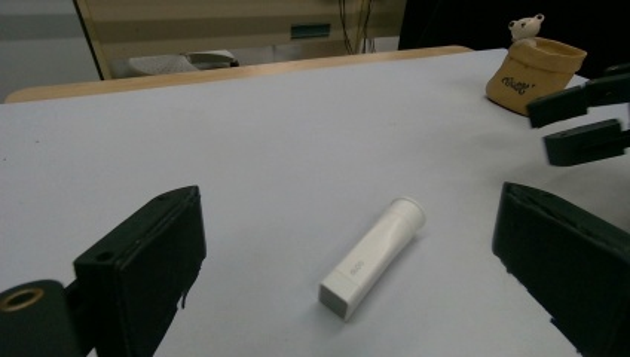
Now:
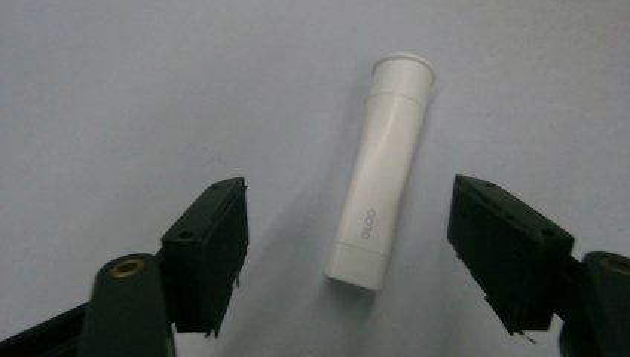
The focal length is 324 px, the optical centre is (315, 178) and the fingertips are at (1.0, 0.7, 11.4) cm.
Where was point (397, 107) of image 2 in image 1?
[399, 222]
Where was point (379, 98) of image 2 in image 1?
[389, 214]
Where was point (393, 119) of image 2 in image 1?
[392, 225]
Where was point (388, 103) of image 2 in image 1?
[394, 218]
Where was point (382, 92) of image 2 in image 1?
[392, 212]
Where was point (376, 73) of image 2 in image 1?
[392, 205]
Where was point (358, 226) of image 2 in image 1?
[350, 266]
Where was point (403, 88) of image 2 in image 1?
[405, 214]
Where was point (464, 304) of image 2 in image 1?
out of view
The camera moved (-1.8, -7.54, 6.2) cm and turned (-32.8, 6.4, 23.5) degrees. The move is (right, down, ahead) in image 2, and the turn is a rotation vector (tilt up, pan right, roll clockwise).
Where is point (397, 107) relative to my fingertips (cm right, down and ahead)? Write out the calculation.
Match in image 1: (399, 222)
Lens distortion: small
With the camera's turn undone = (399, 222) rotated by (32.8, -6.4, -23.5) degrees = (340, -2)
Parallax in y = -2 - 107 = -109 px
Pixels from centre = -2 - 178 = -180 px
Depth = (focal length * move down - pixels from centre * move ahead) / parallax = (324 * (-7.54) - (-180) * 6.2) / (-109) = (-2442.96 - (-1116)) / (-109) = -1326.96 / (-109) = 12.2 cm
Right of the camera = (x - centre x) * depth / focal length = (397 - 315) * 12.2 / 324 = 3.1 cm
Down from the camera = (y - centre y) * depth / focal length = (107 - 178) * 12.2 / 324 = -2.7 cm
From the fingertips = (right, down, depth) - fingertips = (3.1, -2.7, 12.2) - (1.0, 0.7, 11.4) = (2.1, -3.4, 0.8) cm
Between the fingers? no
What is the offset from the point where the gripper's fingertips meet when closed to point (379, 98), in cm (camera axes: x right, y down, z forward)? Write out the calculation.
Match in image 1: (389, 214)
Lens distortion: small
With the camera's turn undone = (389, 214) rotated by (32.8, -6.4, -23.5) degrees = (327, -7)
Parallax in y = -7 - 98 = -105 px
Pixels from centre = -7 - 178 = -185 px
Depth = (focal length * move down - pixels from centre * move ahead) / parallax = (324 * (-7.54) - (-185) * 6.2) / (-105) = (-2442.96 - (-1147)) / (-105) = -1295.96 / (-105) = 12.3 cm
Right of the camera = (x - centre x) * depth / focal length = (379 - 315) * 12.3 / 324 = 2.4 cm
Down from the camera = (y - centre y) * depth / focal length = (98 - 178) * 12.3 / 324 = -3.0 cm
From the fingertips = (right, down, depth) - fingertips = (2.4, -3.0, 12.3) - (1.0, 0.7, 11.4) = (1.4, -3.7, 0.9) cm
Between the fingers? no
